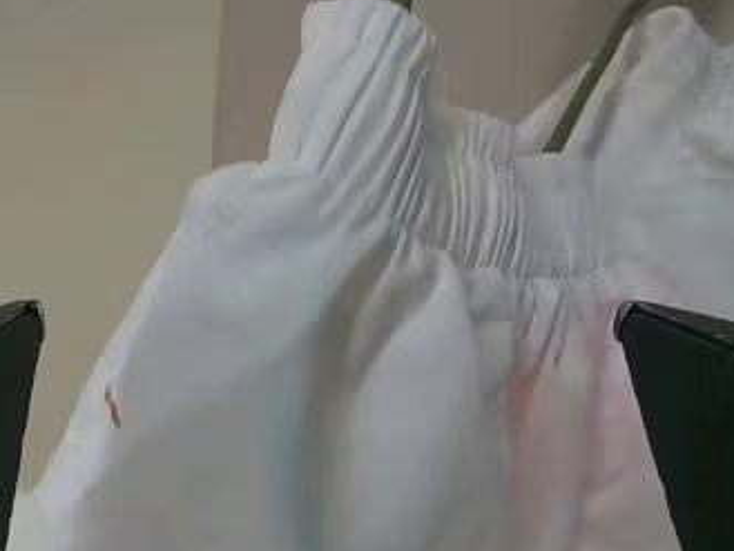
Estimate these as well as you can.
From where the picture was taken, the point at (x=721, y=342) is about 9.2 cm away.
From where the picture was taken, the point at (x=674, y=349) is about 10.0 cm away.
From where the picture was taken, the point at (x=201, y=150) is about 47.6 cm away.
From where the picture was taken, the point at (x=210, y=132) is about 48.2 cm away.
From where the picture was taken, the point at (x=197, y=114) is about 49.9 cm away.
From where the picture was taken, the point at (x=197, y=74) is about 52.4 cm away.
